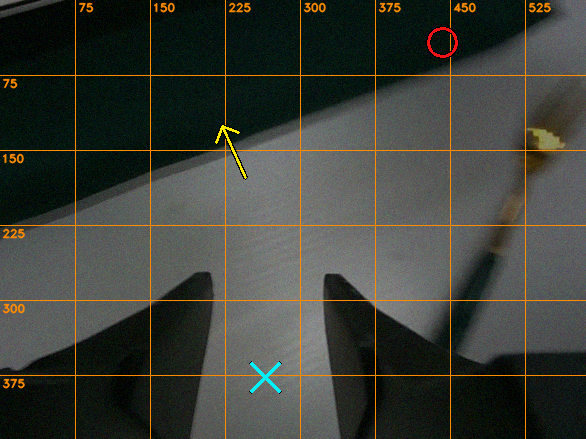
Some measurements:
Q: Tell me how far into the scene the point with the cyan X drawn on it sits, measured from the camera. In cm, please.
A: Approximately 21.9 centimeters.
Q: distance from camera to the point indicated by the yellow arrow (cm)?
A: About 21.3 centimeters from the camera.
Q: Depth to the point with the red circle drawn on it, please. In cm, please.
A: The point with the red circle drawn on it sits about 24.0 centimeters away.
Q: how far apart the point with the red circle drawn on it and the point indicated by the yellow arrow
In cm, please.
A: Just about 12.9 centimeters.
